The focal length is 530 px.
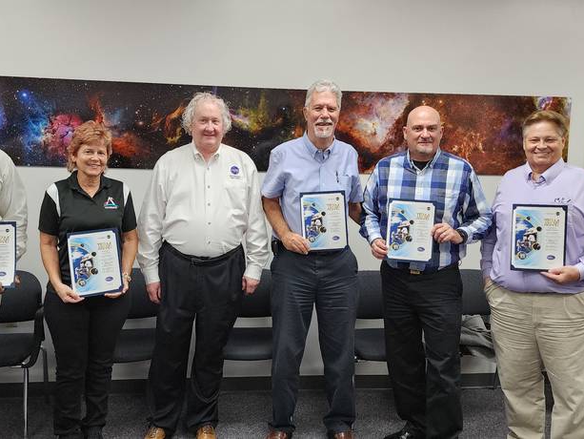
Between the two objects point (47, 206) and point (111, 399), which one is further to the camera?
point (111, 399)

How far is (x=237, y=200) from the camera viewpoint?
9.48ft

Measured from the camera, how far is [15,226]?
249cm

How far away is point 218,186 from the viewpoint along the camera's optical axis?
113 inches

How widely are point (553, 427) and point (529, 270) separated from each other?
30.9 inches

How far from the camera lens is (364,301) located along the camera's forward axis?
3.80 meters

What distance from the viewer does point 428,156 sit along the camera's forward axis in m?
2.82

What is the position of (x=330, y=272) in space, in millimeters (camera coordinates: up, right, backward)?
(-284, 203, -2865)

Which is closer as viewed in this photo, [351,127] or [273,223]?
[273,223]

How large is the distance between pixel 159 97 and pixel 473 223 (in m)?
2.19

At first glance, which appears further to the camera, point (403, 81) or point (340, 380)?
point (403, 81)

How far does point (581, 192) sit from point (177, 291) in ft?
6.72

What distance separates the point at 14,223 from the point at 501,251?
237 cm

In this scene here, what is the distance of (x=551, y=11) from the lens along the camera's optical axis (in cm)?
403

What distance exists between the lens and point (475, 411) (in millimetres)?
3683

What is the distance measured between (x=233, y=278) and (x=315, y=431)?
112 cm

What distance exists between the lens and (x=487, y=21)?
396cm

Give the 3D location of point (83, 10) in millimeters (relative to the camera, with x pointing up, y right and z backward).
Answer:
(1399, -1396, -3493)

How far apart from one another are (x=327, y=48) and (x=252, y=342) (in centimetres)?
210

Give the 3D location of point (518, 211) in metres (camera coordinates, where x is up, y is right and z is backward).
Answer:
(0.04, 1.06, -2.54)

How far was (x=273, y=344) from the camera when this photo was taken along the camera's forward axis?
2953mm
